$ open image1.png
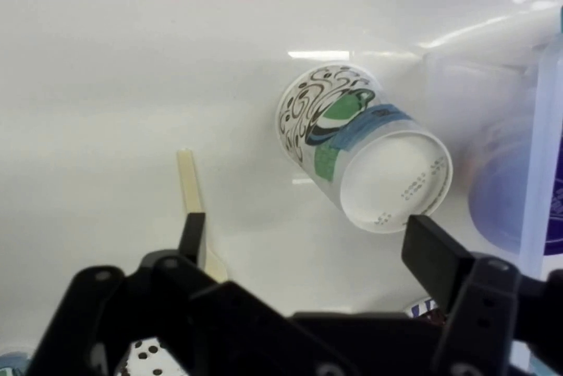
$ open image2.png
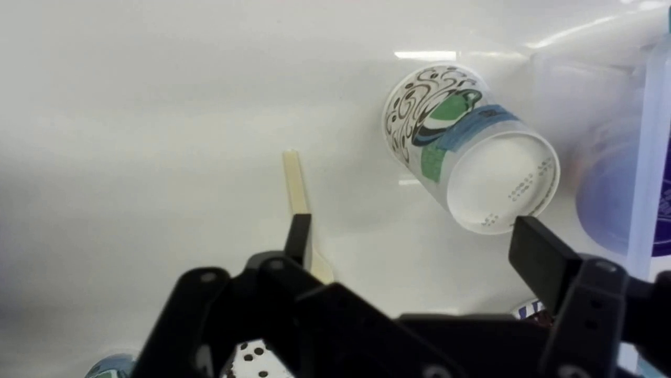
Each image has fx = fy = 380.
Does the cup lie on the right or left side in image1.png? Right
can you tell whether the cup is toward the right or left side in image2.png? Right
